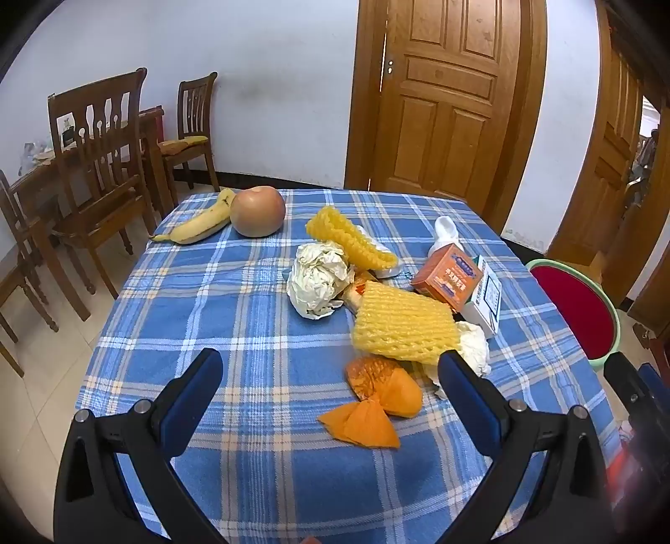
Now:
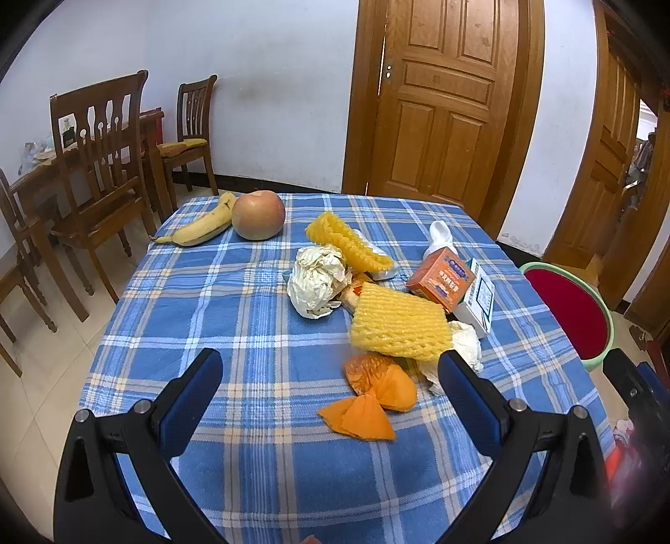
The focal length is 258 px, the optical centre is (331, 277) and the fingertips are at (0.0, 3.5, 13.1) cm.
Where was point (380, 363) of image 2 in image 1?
[384, 366]
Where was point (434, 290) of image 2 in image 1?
[440, 288]
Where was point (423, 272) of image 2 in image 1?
[428, 270]
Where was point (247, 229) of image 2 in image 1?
[246, 226]
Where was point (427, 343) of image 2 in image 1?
[434, 346]
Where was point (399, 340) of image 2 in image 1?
[405, 343]
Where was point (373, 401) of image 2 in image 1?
[377, 406]
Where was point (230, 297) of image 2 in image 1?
[228, 297]
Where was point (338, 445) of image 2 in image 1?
[339, 453]
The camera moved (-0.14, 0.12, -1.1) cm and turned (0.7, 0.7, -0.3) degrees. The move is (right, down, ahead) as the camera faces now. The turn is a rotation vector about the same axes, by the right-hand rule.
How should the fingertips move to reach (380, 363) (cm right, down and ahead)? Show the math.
In image 1: (384, 366)
Lens distortion: small
Corrected for the turn = (384, 366) rotated by (-0.7, -0.7, 0.3) degrees = (380, 370)
Shift in y = 370 - 363 = 7 px, too small to triangulate
Estimated depth ≈ 18.3 cm
Right of the camera ≈ 3.6 cm
Down from the camera ≈ 6.4 cm
From the fingertips = (right, down, depth) - fingertips = (3.6, 6.4, 18.3) - (0.0, 3.5, 13.1) = (3.6, 2.9, 5.2) cm
Between the fingers? no
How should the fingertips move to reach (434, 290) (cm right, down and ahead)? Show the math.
In image 1: (440, 288)
Lens distortion: small
Corrected for the turn = (440, 288) rotated by (-0.7, -0.7, 0.3) degrees = (436, 292)
Shift in x = 436 - 434 = 2 px, too small to triangulate
Estimated depth ≈ 22.1 cm
Right of the camera ≈ 9.3 cm
Down from the camera ≈ 1.2 cm
From the fingertips = (right, down, depth) - fingertips = (9.3, 1.2, 22.1) - (0.0, 3.5, 13.1) = (9.3, -2.3, 9.0) cm
Between the fingers? no
